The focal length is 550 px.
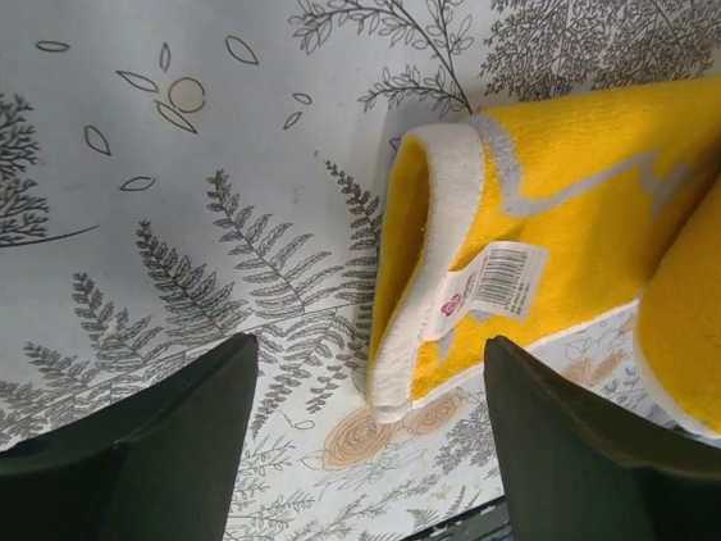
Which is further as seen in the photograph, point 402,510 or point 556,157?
point 402,510

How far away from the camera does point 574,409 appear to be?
90mm

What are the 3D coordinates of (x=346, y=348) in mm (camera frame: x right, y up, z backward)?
(-5, -26, -188)

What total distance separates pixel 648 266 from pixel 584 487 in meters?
0.205

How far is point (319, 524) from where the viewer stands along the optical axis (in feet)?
0.841

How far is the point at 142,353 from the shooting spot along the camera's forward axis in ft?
0.473

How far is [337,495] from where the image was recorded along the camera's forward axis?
0.248 m

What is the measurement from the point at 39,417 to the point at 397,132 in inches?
4.56

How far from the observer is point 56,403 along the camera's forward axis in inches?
5.48

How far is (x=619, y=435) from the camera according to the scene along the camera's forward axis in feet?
0.257

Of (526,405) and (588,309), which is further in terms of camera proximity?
(588,309)

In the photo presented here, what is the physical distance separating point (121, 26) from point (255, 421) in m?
0.128

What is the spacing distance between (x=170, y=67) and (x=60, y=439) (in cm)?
6.9

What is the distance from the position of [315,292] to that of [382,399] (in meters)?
0.051

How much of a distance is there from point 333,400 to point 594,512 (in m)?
0.137

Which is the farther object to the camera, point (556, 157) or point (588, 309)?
point (588, 309)

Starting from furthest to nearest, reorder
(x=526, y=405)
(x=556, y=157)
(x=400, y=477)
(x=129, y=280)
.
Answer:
(x=400, y=477) > (x=556, y=157) > (x=129, y=280) > (x=526, y=405)

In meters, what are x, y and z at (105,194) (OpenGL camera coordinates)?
(-0.052, 0.016, -0.115)

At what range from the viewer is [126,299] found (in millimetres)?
132

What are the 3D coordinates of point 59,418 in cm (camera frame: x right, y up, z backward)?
(-7.7, -3.8, -14.3)

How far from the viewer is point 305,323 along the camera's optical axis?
0.557 ft

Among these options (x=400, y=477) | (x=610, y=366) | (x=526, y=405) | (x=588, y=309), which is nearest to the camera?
(x=526, y=405)

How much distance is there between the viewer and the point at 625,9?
0.532 feet
